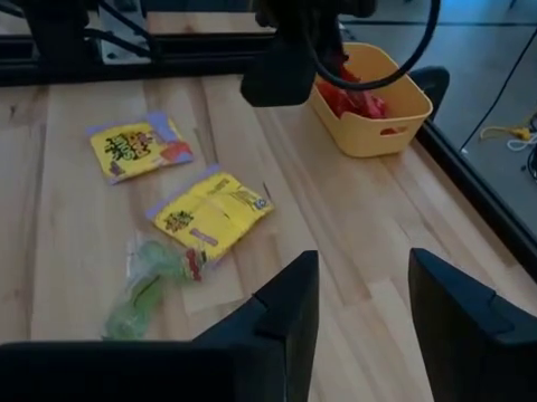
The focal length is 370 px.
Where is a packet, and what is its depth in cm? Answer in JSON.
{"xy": [142, 145], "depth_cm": 34.7}
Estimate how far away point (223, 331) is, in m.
0.06
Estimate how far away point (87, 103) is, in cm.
38.3
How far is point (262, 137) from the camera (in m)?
0.40
